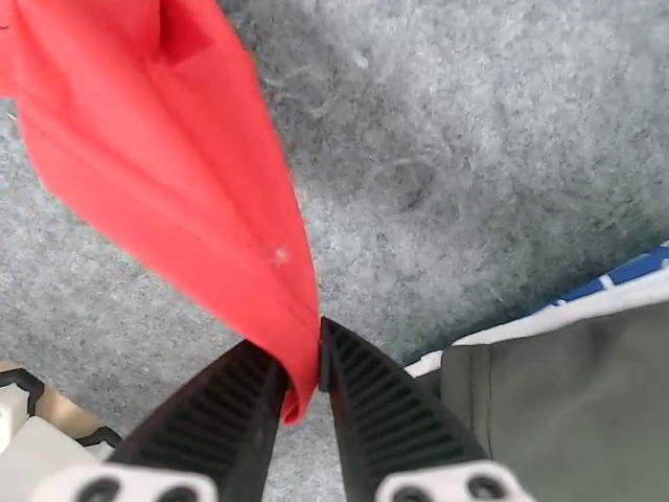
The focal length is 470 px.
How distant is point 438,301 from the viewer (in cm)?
23.8

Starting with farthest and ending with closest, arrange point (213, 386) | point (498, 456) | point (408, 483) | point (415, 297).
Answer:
point (415, 297)
point (498, 456)
point (213, 386)
point (408, 483)

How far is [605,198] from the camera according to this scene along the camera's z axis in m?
0.219

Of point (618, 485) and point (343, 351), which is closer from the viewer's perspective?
point (343, 351)

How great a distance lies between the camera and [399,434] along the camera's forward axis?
0.090 m

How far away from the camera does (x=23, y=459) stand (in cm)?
22.7

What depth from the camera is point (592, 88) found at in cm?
20.0

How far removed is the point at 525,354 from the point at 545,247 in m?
0.071

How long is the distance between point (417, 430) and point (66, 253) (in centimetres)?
19.4

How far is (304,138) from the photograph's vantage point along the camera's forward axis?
0.203 metres

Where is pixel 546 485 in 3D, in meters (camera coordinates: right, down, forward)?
(0.079, 0.091, 0.185)

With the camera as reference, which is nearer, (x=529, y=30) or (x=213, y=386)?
(x=213, y=386)

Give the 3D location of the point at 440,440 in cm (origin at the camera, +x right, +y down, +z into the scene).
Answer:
(1.8, 3.5, 8.7)

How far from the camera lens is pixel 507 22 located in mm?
188

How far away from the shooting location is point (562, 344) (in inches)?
7.11

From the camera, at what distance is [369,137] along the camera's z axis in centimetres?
20.4

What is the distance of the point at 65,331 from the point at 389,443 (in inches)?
8.17

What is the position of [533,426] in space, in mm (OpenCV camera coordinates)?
(71, 66, 179)

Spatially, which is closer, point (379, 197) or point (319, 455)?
point (379, 197)

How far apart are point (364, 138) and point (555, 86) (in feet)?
0.272

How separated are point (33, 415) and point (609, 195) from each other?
1.025 feet

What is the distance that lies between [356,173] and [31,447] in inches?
8.21

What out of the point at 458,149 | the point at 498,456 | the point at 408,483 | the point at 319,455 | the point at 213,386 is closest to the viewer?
the point at 408,483
